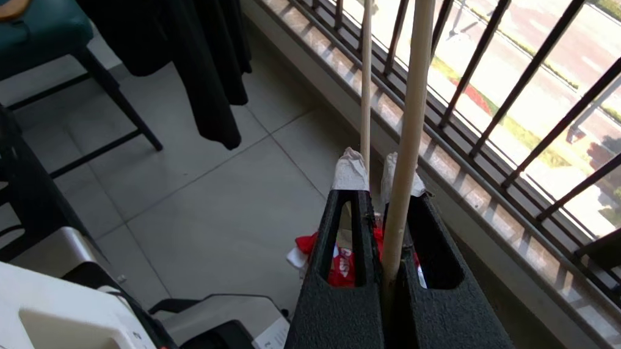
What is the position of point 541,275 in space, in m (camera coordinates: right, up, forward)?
(0.599, -0.262, 0.986)

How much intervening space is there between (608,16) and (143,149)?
1455 mm

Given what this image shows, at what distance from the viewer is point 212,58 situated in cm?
85.1

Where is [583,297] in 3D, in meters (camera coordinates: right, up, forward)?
(0.691, -0.312, 0.952)

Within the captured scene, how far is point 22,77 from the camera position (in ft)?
5.137

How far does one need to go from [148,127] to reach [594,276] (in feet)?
4.701

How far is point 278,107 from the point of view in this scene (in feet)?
5.232

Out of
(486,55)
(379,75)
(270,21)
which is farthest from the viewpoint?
(270,21)

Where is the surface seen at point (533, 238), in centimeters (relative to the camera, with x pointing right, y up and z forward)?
(60.2, -17.3, 102.7)

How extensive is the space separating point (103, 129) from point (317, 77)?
85.4 cm

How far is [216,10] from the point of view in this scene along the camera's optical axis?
0.782 metres

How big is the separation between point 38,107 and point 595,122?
191.0 cm

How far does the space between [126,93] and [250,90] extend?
0.499 metres

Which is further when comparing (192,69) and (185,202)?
(185,202)

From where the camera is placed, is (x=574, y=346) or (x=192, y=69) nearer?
(x=192, y=69)

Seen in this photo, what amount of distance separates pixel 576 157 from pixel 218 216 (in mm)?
1082

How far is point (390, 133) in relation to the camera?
1.237 metres

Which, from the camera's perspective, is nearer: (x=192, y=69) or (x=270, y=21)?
(x=192, y=69)

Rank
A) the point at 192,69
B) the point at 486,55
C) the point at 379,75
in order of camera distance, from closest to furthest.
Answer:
the point at 192,69 < the point at 486,55 < the point at 379,75

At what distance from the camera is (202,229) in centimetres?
138.5

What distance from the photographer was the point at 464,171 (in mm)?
1129

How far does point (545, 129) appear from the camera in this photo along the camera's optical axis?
0.894 m

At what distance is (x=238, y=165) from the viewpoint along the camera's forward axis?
149.0cm
